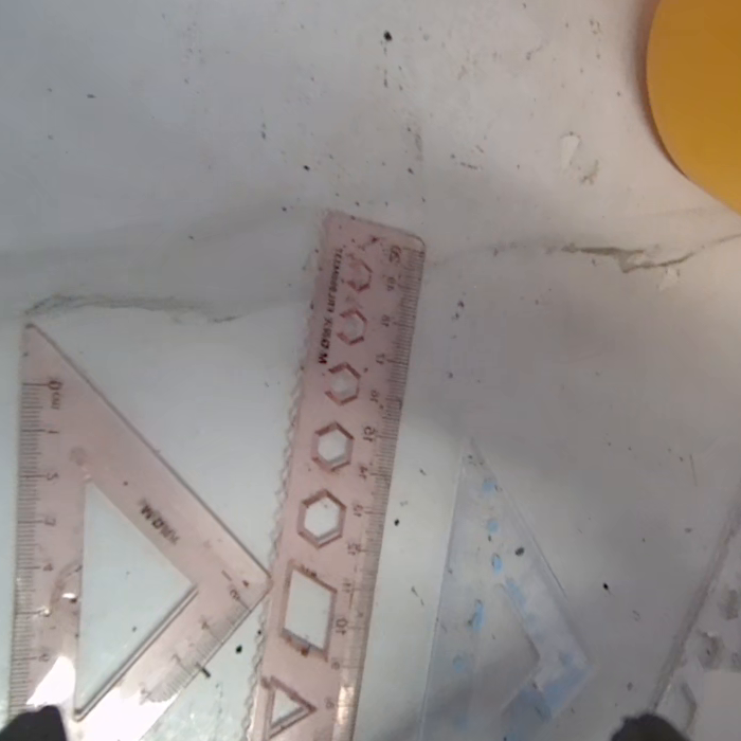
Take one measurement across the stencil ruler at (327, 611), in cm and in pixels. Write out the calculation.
Real size ≈ 3.0 cm
Endpoints: (265, 603), (370, 618)
Size in the image = √((370 − 265)² + (618 − 603)²) = 106 px
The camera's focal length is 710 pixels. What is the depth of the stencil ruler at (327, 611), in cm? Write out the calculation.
Distance = focal length × real size ÷ size in the image = 710 × 3.0 ÷ 106 = 20.1 cm
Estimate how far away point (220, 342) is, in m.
0.181
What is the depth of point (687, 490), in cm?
24.2
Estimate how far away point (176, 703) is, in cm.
17.7
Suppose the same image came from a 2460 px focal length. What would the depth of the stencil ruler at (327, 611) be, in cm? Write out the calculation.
Distance = focal length × real size ÷ size in the image = 2460 × 3.0 ÷ 106 = 69.6 cm
